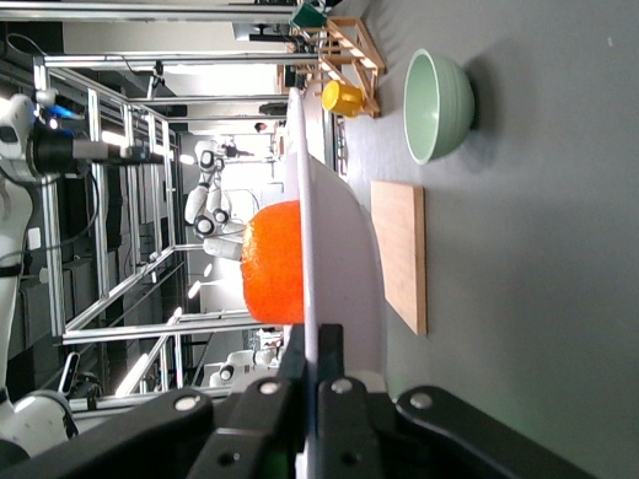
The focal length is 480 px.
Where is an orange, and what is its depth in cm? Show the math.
Location: (275, 264)
Edges: (272, 205), (272, 323)
Apparent size = 323 - 205 = 118 px
Physical size ≈ 5.4 cm
Distance = focal length · physical size / apparent size = 480 · 5.4 / 118 = 22.0 cm
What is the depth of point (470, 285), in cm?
58.2
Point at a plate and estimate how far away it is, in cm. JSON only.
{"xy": [342, 245], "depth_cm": 17.7}
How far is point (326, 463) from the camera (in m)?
0.086
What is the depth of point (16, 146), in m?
0.669
